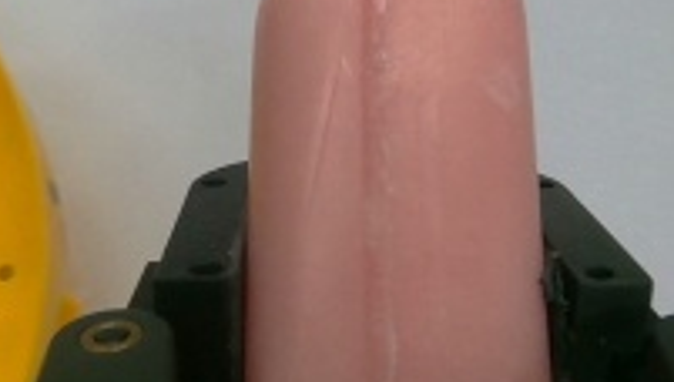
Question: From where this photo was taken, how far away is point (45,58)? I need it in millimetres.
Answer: Close to 220 millimetres.

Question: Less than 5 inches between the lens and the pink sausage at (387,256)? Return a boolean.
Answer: true

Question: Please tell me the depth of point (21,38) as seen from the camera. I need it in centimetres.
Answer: 22.3 centimetres, roughly.

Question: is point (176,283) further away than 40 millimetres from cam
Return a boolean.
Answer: true

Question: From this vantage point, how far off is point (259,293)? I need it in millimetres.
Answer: I'd say 81 millimetres.

